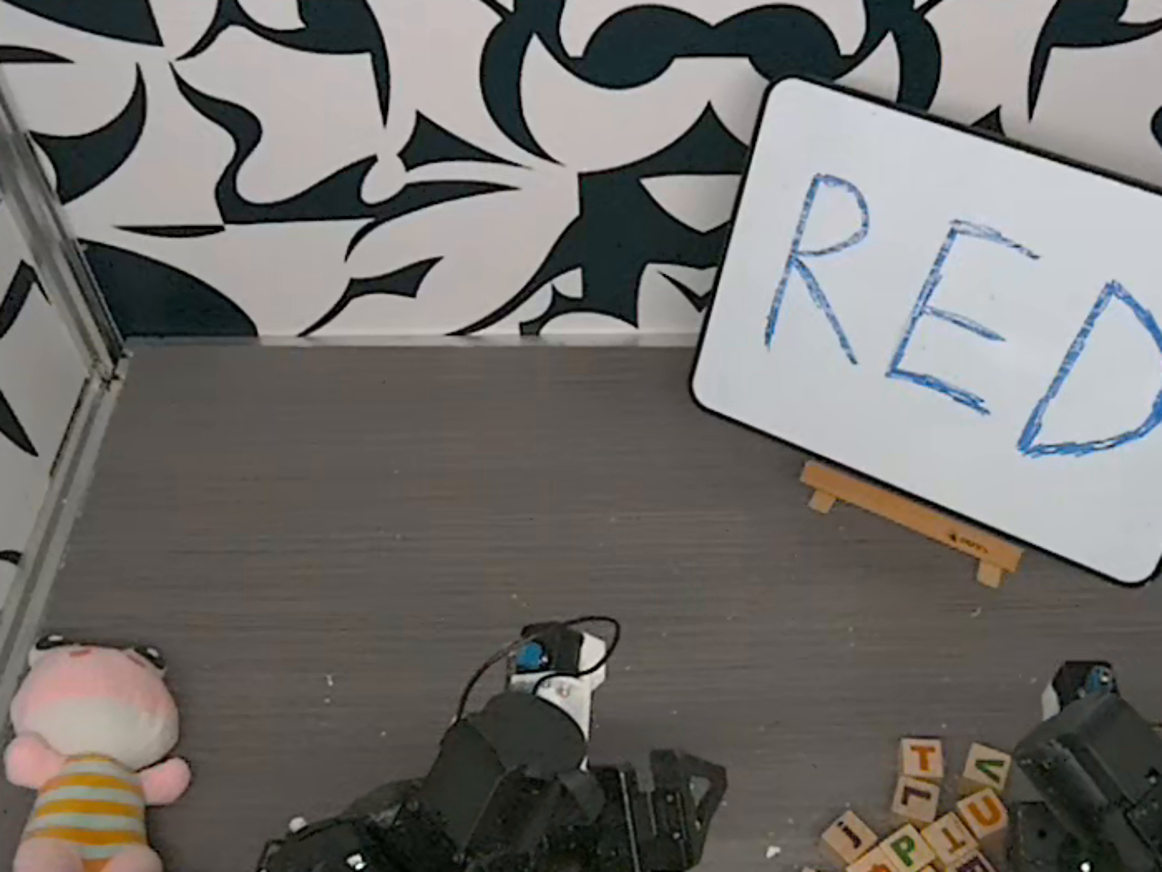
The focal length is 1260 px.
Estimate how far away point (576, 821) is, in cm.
69.9
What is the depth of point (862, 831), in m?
0.893
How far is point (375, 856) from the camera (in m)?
0.608
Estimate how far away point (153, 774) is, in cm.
92.1
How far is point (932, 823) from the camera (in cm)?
89.7
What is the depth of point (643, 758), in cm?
95.4
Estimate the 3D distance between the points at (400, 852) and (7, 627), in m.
0.634
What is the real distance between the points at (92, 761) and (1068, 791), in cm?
65.8
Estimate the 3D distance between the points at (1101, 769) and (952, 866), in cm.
29.2
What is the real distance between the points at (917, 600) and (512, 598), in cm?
33.6
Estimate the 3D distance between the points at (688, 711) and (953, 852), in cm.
22.4
